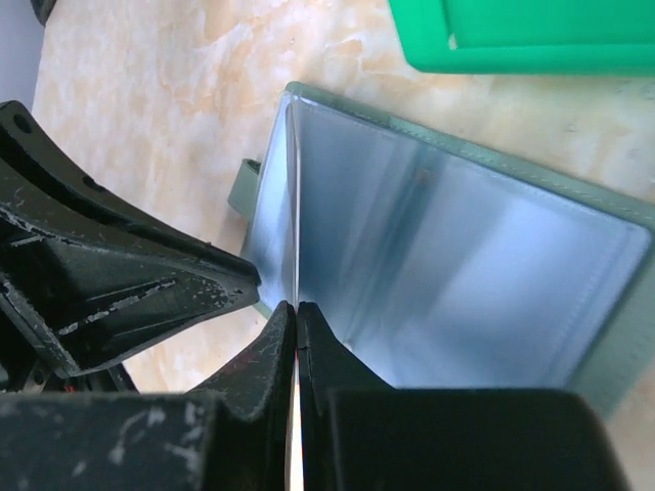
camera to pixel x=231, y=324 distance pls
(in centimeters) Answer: about 23.0 centimeters
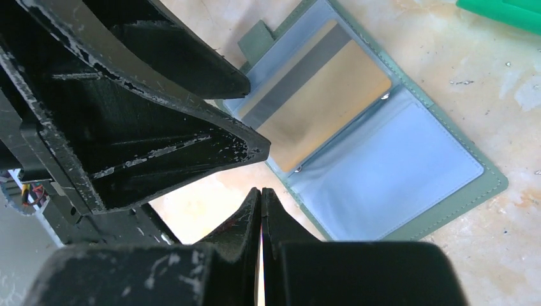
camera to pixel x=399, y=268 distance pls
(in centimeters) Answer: about 3.2 centimeters
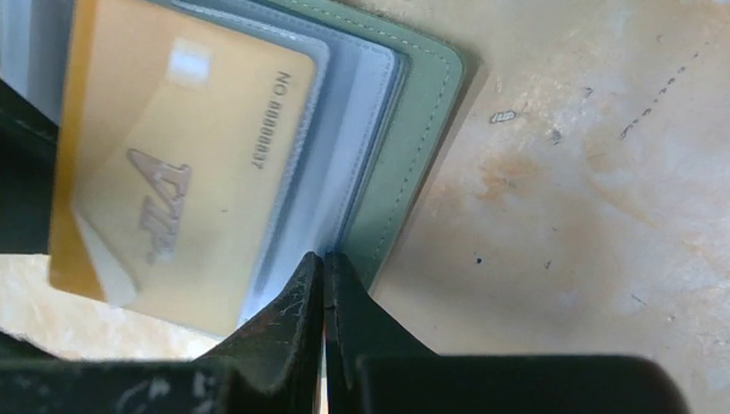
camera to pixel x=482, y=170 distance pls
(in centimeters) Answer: about 13.0 centimeters
